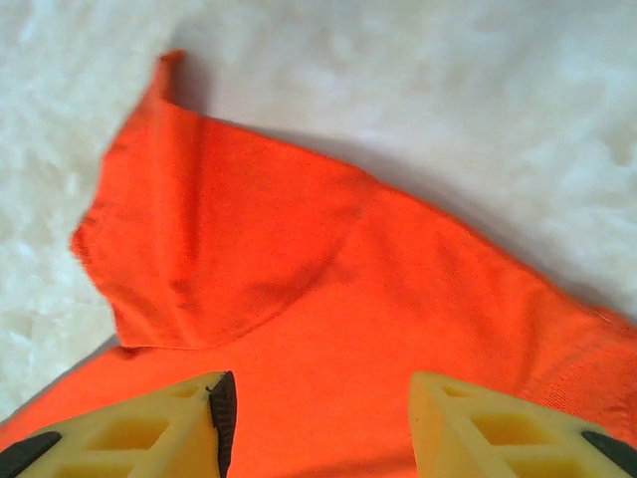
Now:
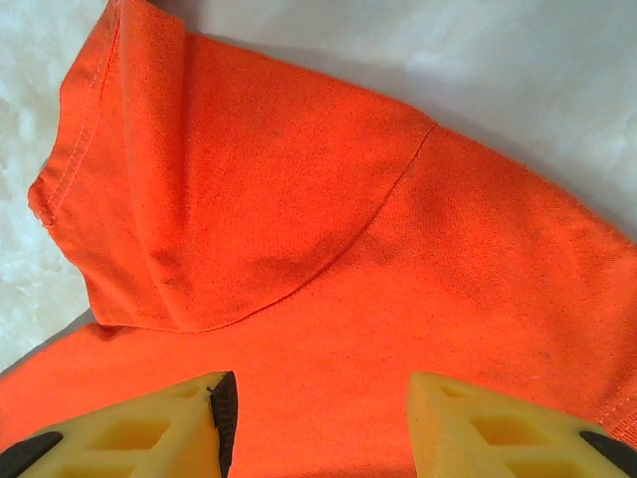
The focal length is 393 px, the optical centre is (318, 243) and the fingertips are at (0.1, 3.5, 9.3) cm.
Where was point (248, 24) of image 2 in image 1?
[242, 112]
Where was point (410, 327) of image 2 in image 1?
[370, 334]
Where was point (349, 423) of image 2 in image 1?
[333, 422]
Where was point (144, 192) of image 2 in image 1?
[164, 234]
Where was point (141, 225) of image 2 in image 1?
[161, 260]
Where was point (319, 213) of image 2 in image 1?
[299, 247]
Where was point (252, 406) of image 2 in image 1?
[250, 410]
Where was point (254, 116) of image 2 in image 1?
[248, 175]
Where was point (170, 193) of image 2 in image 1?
[185, 234]
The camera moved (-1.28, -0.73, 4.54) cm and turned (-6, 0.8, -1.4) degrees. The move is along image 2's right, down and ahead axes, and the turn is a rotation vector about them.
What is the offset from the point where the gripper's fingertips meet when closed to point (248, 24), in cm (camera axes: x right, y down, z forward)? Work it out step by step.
In image 1: (242, 112)
Lens distortion: small
Corrected for the turn = (242, 112) rotated by (6, -0.8, 1.4) degrees = (237, 62)
Shift in y = 62 - 24 = 38 px
Pixels from centre = 62 - 243 = -181 px
Depth = (focal length * move down - pixels from centre * move ahead) / shift = (393 * (-0.73) - (-181) * 4.54) / 38 = (-286.89 - (-821.74)) / 38 = 534.85 / 38 = 14.1 cm
Right of the camera ≈ -2.6 cm
Down from the camera ≈ -8.0 cm
Offset = (right, down, depth) - fingertips = (-2.6, -8.0, 14.1) - (0.1, 3.5, 9.3) = (-2.7, -11.5, 4.8) cm
If I closed now, would that point be between the fingertips? no
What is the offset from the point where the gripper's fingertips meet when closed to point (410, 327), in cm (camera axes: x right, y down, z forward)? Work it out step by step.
In image 1: (370, 334)
Lens distortion: small
Corrected for the turn = (370, 334) rotated by (6, -0.8, 1.4) degrees = (362, 293)
Shift in x = 362 - 410 = -48 px
Pixels from centre = 362 - 318 = 44 px
Depth = (focal length * move right - pixels from centre * move ahead) / shift = (393 * (-1.28) - 44 * 4.54) / (-48) = (-503.04 - 199.76) / (-48) = -702.8 / (-48) = 14.6 cm
Right of the camera = (x - centre x) * depth / focal length = (410 - 318) * 14.6 / 393 = 3.4 cm
Down from the camera = (y - centre y) * depth / focal length = (327 - 243) * 14.6 / 393 = 3.1 cm
Offset = (right, down, depth) - fingertips = (3.4, 3.1, 14.6) - (0.1, 3.5, 9.3) = (3.3, -0.4, 5.3) cm
If I closed now, would that point be between the fingertips? no
